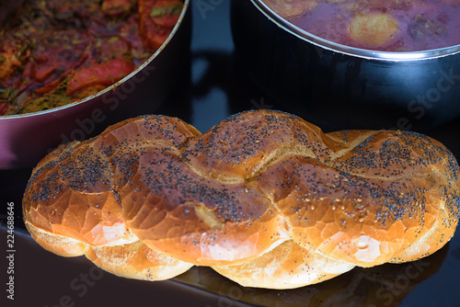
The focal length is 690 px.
Measured along its longest side, the tomato piece at pixel (99, 74) is about 55 mm.
The depth of the tomato piece at pixel (99, 74) is 555 mm.
